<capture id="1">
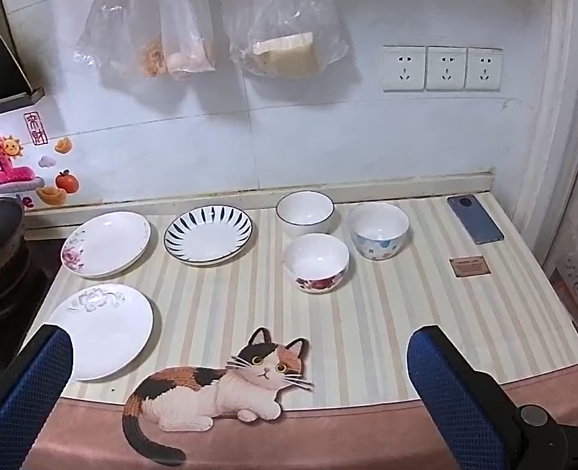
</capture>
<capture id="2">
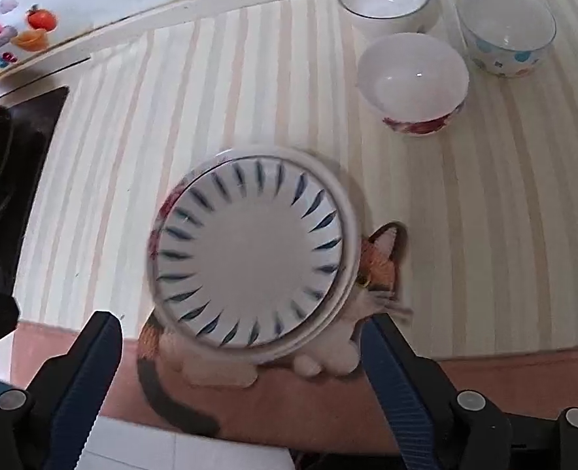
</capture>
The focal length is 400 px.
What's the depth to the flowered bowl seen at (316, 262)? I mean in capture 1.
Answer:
28.6 inches
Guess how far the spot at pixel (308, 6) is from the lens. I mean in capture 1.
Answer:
21.3 inches
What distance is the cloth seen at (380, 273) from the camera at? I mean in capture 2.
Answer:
14.3 inches
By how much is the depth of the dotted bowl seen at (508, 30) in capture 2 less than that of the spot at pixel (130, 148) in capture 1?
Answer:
15.0 inches
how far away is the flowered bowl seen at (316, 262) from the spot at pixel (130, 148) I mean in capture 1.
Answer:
17.5 inches
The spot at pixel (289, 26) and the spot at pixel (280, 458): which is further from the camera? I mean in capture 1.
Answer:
the spot at pixel (289, 26)
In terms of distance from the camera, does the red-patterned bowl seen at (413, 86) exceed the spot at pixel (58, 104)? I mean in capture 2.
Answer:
no
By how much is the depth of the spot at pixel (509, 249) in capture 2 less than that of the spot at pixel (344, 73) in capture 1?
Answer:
14.6 inches
